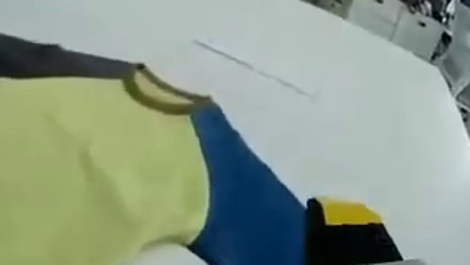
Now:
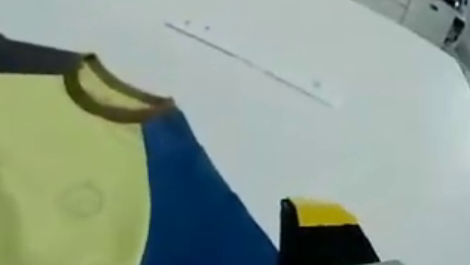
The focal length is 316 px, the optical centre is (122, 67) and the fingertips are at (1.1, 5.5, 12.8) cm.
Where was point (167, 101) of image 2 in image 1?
[206, 99]
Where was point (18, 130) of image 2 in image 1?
[94, 121]
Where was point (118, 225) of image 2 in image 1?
[186, 187]
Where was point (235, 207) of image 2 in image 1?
[268, 175]
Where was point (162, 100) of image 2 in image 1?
[203, 98]
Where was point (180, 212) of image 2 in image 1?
[229, 177]
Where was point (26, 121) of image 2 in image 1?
[98, 114]
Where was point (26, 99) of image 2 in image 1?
[94, 97]
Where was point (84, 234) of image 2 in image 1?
[161, 194]
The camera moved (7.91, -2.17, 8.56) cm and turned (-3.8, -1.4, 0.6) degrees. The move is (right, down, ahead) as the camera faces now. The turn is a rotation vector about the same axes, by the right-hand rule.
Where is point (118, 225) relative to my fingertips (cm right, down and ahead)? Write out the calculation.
Match in image 1: (186, 187)
Lens distortion: too large to triangulate
Estimated depth ≈ 22.5 cm
Right of the camera ≈ -0.3 cm
Down from the camera ≈ 12.4 cm
From the fingertips = (right, down, depth) - fingertips = (-0.3, 12.4, 22.5) - (1.1, 5.5, 12.8) = (-1.4, 6.9, 9.7) cm
Would closing now pinch that exact spot? no
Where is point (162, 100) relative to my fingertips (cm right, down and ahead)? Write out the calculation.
Match in image 1: (203, 98)
Lens distortion: small
With the camera's turn undone = (203, 98) rotated by (3.8, 1.4, -0.6) degrees = (211, 76)
Disparity in x = 211 - 162 = 49 px
Pixels from centre = 211 - 122 = 89 px
Depth = (focal length × move right - pixels from centre × move ahead) / disparity = (316 × 7.91 - 89 × 8.56) / 49 = (2499.56 - 761.84) / 49 = 1737.72 / 49 = 35.5 cm
Right of the camera = (x - centre x) × depth / focal length = (162 - 122) × 35.5 / 316 = 4.5 cm
Down from the camera = (y - centre y) × depth / focal length = (100 - 67) × 35.5 / 316 = 3.7 cm
From the fingertips = (right, down, depth) - fingertips = (4.5, 3.7, 35.5) - (1.1, 5.5, 12.8) = (3.4, -1.8, 22.7) cm
Would closing now pinch that exact spot? no
